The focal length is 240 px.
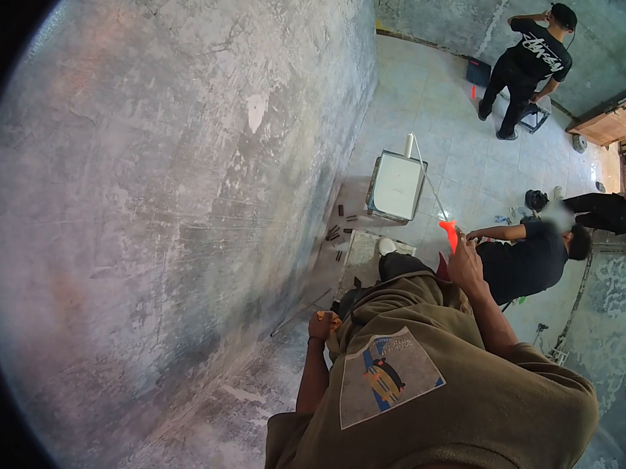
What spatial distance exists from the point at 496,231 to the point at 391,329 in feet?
3.31

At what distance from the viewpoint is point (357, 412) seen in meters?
0.21

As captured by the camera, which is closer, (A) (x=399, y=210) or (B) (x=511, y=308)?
(A) (x=399, y=210)

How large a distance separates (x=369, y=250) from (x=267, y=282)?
589 millimetres

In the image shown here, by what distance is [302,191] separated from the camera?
1.27 metres

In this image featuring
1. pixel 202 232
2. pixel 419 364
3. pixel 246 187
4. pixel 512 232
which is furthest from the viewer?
pixel 512 232

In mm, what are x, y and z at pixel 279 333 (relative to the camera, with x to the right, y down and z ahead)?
(-239, 666, 1533)

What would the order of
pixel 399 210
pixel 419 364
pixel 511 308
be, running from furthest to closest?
pixel 511 308 → pixel 399 210 → pixel 419 364

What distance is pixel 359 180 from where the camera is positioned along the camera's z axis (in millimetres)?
2089

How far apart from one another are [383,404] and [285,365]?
119.1cm

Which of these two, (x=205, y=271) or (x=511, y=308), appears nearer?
(x=205, y=271)

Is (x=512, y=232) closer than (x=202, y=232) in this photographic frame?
No

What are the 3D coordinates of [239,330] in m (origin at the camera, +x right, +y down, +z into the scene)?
(-0.347, 0.433, 1.012)

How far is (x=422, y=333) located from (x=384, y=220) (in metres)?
1.80

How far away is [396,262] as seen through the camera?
0.76 meters

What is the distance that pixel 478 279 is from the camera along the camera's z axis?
1.305ft

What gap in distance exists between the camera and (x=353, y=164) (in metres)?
2.05

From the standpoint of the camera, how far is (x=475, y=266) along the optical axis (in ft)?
1.37

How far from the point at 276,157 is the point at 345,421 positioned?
2.770 feet

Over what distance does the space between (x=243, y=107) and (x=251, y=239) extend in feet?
1.63

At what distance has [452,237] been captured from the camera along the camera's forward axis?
50.9cm

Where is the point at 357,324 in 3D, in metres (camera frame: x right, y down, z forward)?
(0.085, 0.178, 0.447)

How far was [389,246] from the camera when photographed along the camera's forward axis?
1.28m
